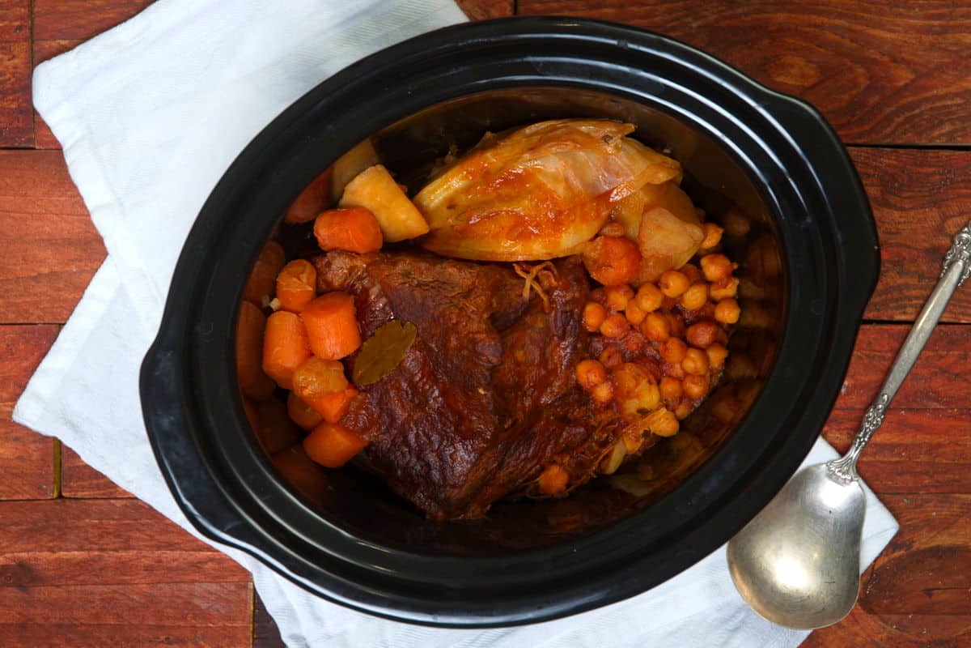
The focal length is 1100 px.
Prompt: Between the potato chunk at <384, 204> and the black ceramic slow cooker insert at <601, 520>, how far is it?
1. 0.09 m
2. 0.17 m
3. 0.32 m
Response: 2. 0.17 m

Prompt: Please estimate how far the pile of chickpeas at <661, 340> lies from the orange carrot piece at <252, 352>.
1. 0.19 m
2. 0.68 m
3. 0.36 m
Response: 1. 0.19 m

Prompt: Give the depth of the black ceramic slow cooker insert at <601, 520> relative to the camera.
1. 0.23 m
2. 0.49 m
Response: 2. 0.49 m

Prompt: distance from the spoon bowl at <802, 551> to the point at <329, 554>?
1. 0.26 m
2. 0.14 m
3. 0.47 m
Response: 1. 0.26 m

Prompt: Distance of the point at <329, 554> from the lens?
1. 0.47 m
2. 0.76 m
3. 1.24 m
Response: 1. 0.47 m

